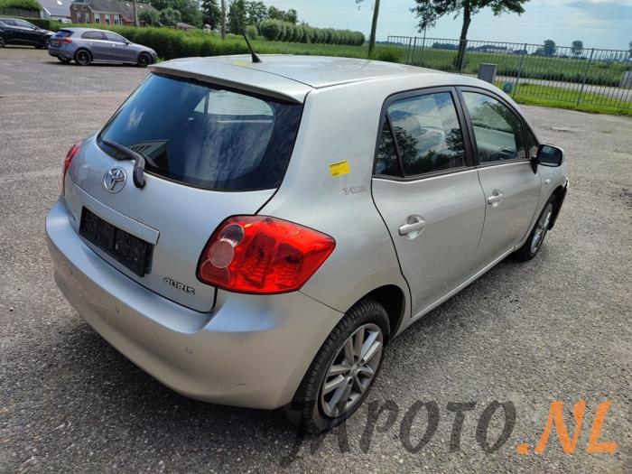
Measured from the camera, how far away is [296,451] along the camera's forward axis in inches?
86.6

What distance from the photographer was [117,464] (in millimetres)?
2043

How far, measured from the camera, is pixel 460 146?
9.64ft

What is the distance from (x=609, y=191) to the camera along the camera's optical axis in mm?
7098

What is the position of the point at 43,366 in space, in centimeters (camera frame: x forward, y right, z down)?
(259, -150, 71)

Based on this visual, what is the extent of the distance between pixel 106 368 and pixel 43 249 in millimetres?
1840

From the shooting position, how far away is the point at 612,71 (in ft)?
58.9

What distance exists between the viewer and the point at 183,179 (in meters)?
2.00

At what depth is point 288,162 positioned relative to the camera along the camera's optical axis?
6.35ft

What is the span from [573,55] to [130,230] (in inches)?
805

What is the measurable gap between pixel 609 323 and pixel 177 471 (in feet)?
10.6

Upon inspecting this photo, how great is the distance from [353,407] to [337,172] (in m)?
1.22

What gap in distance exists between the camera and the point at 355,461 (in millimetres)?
2174

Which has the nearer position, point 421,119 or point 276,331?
point 276,331

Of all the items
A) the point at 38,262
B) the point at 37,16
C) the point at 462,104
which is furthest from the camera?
the point at 37,16

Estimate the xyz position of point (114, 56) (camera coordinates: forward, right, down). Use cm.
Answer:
(2141, -918, -822)

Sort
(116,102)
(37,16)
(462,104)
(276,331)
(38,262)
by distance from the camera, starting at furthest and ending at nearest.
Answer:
1. (37,16)
2. (116,102)
3. (38,262)
4. (462,104)
5. (276,331)

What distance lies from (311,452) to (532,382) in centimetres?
147

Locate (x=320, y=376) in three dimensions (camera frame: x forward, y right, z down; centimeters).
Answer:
(208, 2, 61)

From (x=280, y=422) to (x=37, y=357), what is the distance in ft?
4.75

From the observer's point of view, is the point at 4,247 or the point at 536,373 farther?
the point at 4,247

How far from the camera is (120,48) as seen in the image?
70.4 ft
